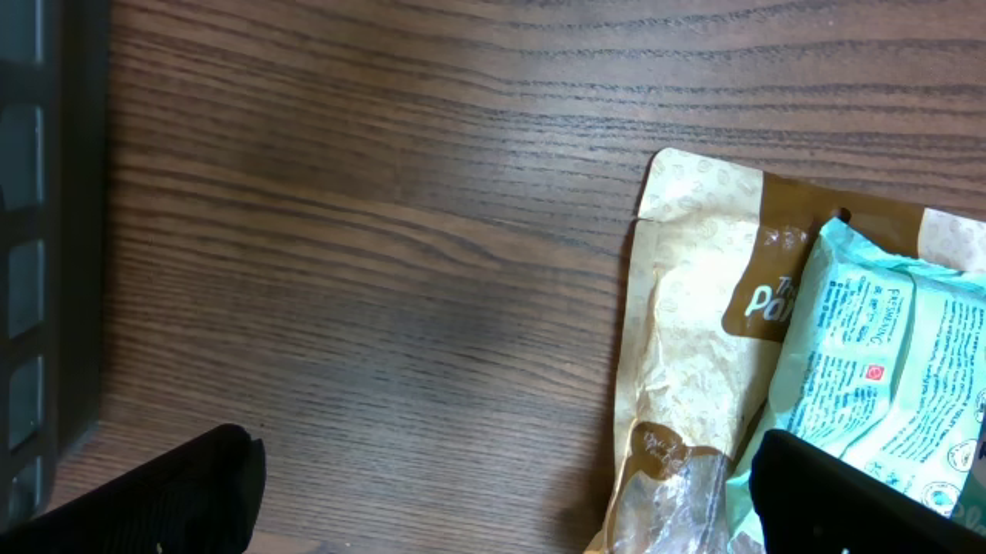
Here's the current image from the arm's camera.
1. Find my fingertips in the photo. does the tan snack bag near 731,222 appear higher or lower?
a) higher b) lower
a
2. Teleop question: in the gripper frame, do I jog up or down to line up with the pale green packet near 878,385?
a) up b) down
b
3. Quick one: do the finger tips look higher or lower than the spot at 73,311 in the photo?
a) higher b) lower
b
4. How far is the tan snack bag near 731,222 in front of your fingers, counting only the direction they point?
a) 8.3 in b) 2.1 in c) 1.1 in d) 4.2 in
d
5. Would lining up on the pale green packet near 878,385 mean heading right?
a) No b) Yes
b
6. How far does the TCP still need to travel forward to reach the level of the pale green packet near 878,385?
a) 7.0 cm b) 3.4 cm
a
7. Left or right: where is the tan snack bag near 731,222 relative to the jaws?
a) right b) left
a
